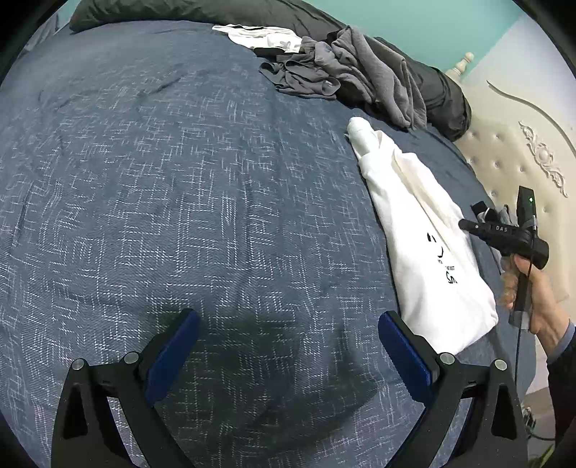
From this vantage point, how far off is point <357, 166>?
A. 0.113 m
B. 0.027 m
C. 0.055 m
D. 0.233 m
D
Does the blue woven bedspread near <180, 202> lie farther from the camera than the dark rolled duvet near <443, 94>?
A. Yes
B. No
B
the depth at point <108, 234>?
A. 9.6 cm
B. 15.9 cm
A
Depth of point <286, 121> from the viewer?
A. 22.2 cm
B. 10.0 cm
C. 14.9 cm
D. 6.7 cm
A
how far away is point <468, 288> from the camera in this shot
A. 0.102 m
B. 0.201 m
B
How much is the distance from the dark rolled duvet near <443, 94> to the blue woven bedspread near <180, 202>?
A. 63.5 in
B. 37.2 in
B
